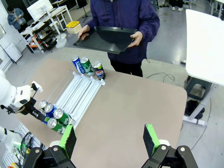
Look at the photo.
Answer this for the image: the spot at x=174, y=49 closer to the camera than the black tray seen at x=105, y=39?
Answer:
No
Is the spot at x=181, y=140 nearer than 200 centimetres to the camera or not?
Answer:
Yes
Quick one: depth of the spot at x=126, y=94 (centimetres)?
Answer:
Approximately 67.6 centimetres
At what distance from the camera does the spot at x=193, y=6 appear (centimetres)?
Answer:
Approximately 288.7 centimetres
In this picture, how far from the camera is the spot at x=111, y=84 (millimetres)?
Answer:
Approximately 735 millimetres
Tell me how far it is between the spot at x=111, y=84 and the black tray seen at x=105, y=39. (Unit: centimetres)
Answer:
Approximately 26.9 centimetres
